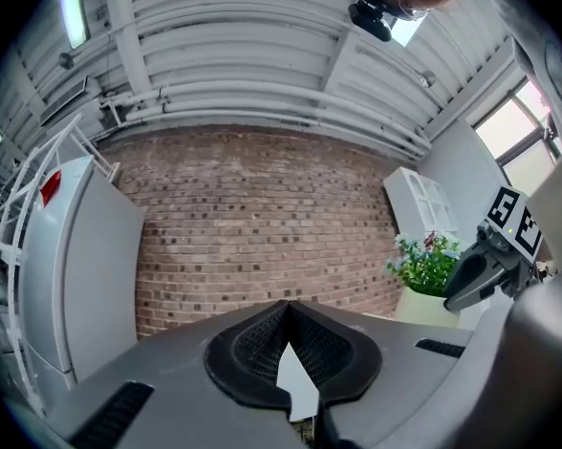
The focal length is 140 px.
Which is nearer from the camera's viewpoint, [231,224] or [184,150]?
[231,224]

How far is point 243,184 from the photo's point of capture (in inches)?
40.75

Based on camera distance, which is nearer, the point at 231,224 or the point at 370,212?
the point at 231,224

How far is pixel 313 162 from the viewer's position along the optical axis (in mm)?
1249

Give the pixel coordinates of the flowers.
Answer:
(425,262)

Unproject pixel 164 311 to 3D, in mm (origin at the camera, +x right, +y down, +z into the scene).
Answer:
(-702, 517, 649)

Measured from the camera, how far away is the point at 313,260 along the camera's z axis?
36.97 inches

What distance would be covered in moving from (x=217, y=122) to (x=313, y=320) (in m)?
1.709

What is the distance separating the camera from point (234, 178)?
3.417ft

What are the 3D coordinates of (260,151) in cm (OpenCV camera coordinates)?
(-17.8, -63.5, 118.1)

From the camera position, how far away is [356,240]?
1058mm

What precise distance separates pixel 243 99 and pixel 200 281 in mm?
1457

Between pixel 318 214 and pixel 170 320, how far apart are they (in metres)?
1.222

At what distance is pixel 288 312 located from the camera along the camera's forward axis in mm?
96

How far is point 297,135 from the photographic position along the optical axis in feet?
4.459

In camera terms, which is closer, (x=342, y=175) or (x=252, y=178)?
(x=252, y=178)

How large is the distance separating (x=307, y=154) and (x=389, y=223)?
40.37 inches

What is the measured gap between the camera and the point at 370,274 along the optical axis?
97.9 centimetres
